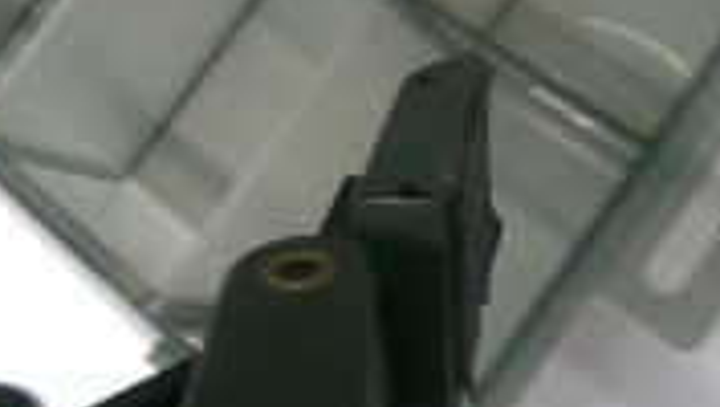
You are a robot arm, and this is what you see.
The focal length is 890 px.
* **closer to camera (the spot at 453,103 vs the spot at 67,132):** The spot at 453,103.
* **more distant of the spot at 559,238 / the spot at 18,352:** The spot at 18,352.
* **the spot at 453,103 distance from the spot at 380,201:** 2.0cm.
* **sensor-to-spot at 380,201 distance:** 7.6cm.
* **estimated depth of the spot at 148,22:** 17.7cm.
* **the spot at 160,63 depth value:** 18.7cm.
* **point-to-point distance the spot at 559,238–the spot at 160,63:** 8.7cm.
